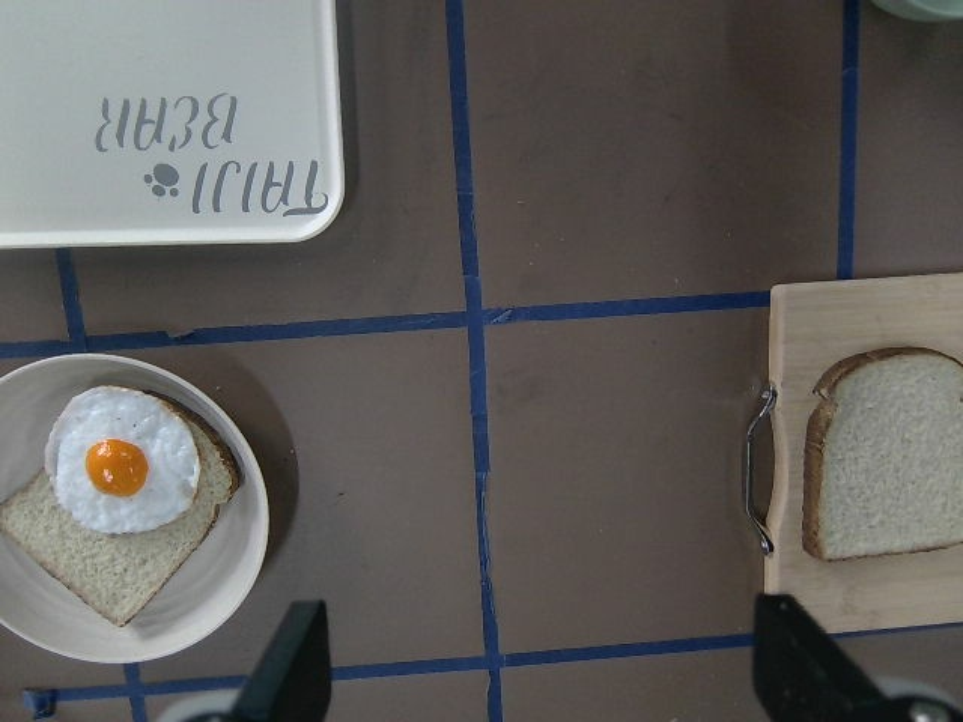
- Is 10 inches more than the distance from the fingertips to the plate at pixel [208, 587]? Write 1 for yes and 0 for no.
- 0
